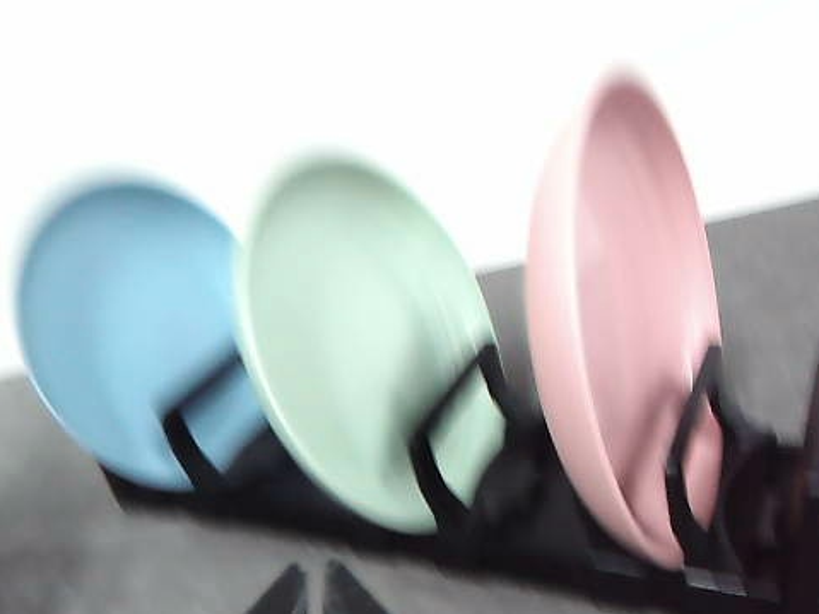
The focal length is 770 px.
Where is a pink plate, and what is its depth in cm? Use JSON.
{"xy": [623, 312], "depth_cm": 35.0}
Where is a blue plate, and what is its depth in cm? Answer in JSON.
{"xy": [123, 293], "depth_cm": 49.7}
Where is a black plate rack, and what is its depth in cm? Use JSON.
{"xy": [754, 575], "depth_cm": 29.8}
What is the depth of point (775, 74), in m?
0.593
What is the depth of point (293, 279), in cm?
39.7
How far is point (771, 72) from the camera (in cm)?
59.3
